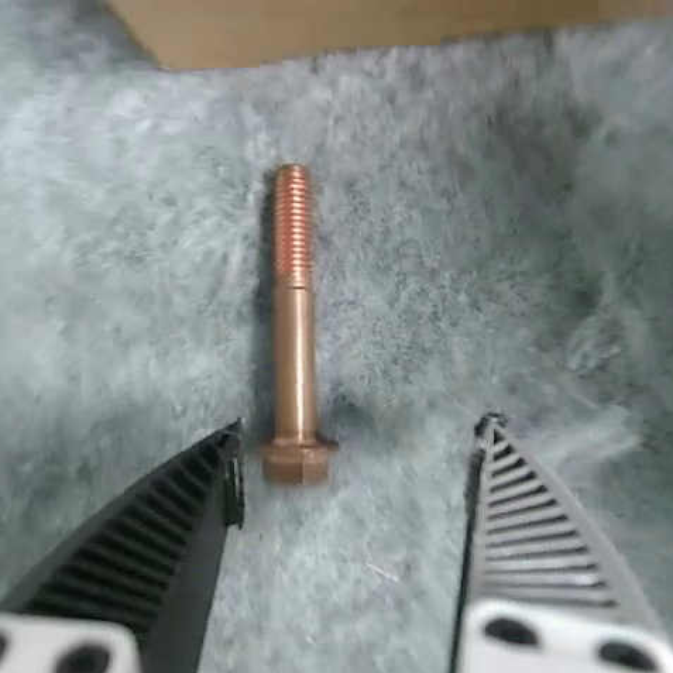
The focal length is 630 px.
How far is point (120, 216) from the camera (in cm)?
16.0
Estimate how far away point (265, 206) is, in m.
0.155
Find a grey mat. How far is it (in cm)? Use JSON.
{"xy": [2, 312], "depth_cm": 16.5}
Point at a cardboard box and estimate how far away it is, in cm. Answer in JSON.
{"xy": [395, 28], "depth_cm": 14.4}
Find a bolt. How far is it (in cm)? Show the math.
Position in the image: (295, 325)
Endpoints: (297, 482), (308, 176)
Size in the image = √((308 - 297)² + (482 - 176)²) = 306 px
True size ≈ 6.9 cm
Depth = focal length × true size / size in the image = 630 × 6.9 / 306 = 14.2 cm
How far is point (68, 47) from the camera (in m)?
0.163
